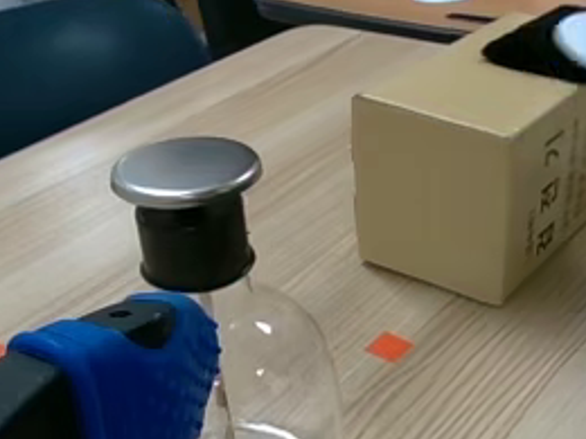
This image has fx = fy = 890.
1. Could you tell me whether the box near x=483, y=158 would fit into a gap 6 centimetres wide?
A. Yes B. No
B
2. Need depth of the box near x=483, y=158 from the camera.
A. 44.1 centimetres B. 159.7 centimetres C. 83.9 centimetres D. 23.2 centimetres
A
